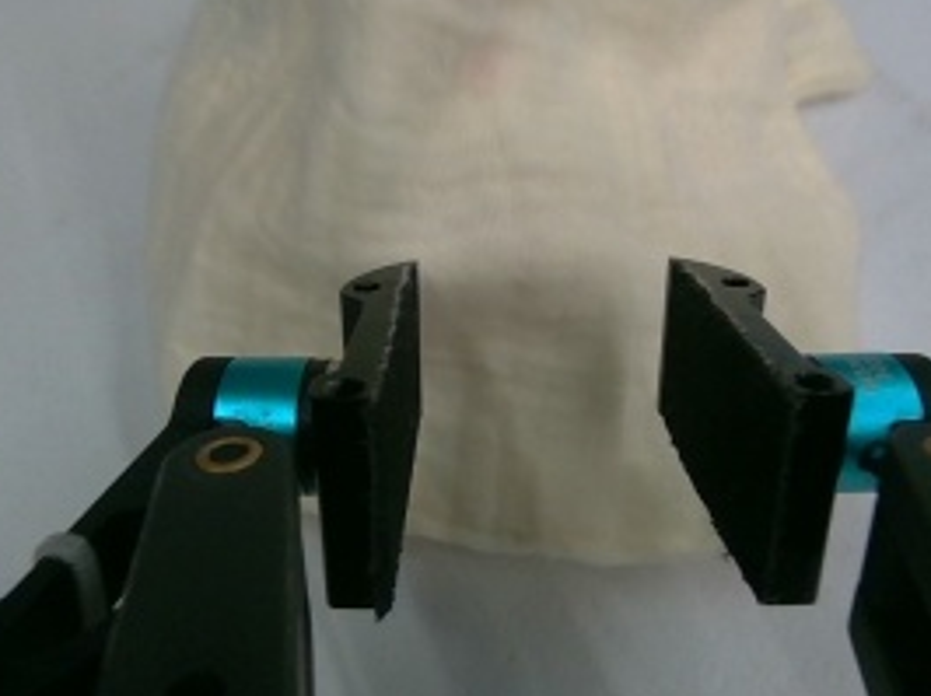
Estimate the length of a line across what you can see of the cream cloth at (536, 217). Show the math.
Actual span ≈ 14.2 cm
Edges: (156, 209), (852, 224)
Span in pixels = √((852 - 156)² + (224 - 209)²) = 696 px
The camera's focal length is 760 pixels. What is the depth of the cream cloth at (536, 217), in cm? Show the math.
Distance = focal length × actual span / span in pixels = 760 × 14.2 / 696 = 15.5 cm
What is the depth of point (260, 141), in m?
0.163
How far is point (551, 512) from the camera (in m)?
0.124
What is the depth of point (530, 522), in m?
0.126
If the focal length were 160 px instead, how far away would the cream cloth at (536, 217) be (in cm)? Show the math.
Distance = focal length × actual span / span in pixels = 160 × 14.2 / 696 = 3.3 cm
